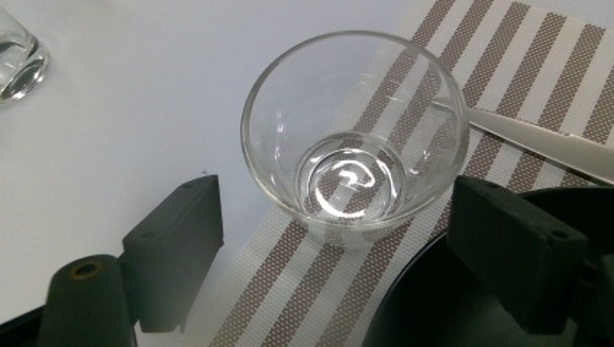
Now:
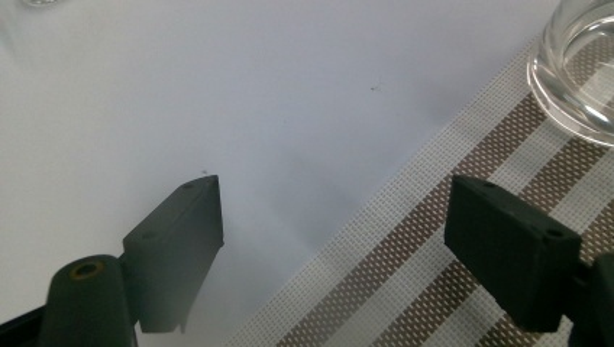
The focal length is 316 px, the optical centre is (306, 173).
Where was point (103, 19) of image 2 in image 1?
out of view
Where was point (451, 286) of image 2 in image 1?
out of view
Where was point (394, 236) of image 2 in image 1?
[216, 342]
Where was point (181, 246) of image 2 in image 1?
on the gripper
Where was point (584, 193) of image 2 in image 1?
[336, 281]
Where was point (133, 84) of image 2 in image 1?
out of view
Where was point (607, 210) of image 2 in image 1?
[349, 291]
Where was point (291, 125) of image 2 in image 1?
hidden
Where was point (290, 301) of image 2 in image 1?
out of view
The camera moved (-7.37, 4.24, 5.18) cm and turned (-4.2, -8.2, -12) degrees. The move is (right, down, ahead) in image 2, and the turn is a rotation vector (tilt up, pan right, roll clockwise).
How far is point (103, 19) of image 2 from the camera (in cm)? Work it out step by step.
Same point in image 1: out of view, so can't triangulate
Estimated depth ≈ 19.6 cm
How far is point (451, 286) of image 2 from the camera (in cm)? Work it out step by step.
Same point in image 1: out of view, so can't triangulate
Estimated depth ≈ 11.4 cm
